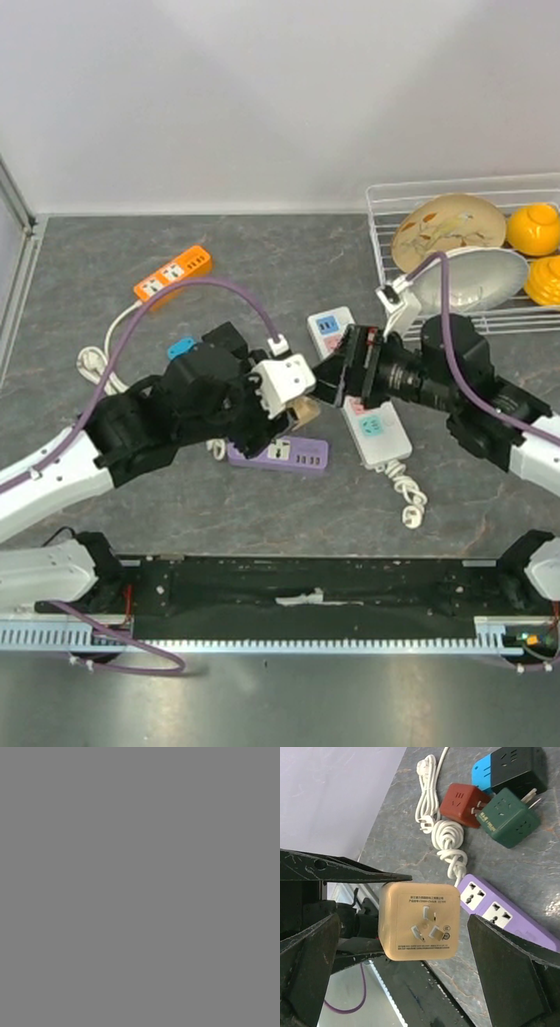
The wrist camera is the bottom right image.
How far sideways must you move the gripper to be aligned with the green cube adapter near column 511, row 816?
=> Right: 0.140 m.
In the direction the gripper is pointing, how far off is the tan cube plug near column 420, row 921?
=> Around 0.007 m.
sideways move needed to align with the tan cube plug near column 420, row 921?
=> Right: 0.011 m.
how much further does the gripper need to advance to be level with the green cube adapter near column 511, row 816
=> Around 0.182 m.
